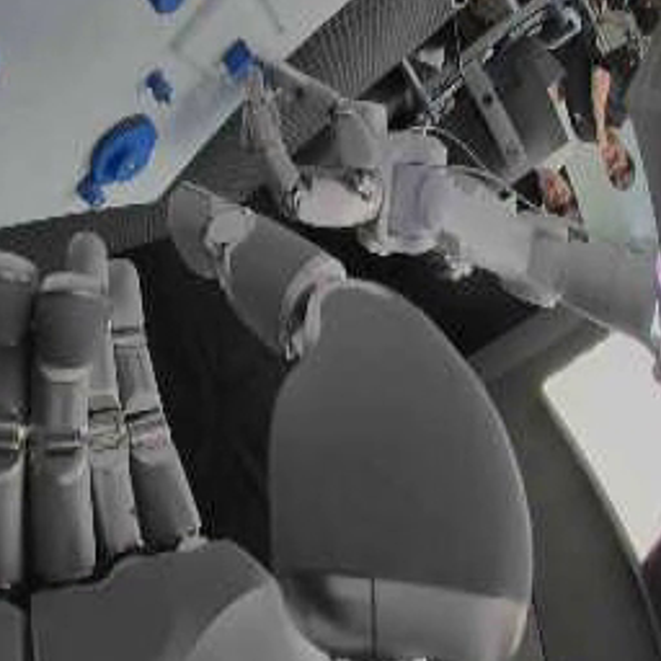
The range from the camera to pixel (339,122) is 27.6 centimetres.
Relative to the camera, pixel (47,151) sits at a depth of 16.0 centimetres.
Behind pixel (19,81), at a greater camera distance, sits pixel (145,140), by 12.6 centimetres.
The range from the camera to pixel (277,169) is 25.3 centimetres.
